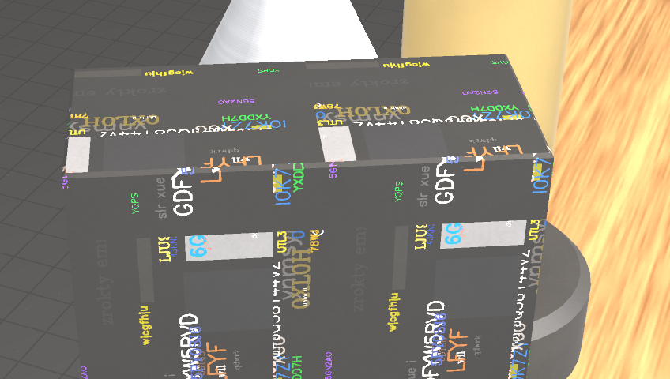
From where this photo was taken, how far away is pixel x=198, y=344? around 11.4 inches
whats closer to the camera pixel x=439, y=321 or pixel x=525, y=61 pixel x=439, y=321
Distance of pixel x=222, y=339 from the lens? around 11.4 inches
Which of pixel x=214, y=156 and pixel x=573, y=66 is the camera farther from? pixel x=573, y=66
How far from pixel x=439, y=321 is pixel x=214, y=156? around 2.4 inches
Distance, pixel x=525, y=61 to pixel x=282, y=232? around 5.9 inches
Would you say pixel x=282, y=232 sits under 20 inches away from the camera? yep
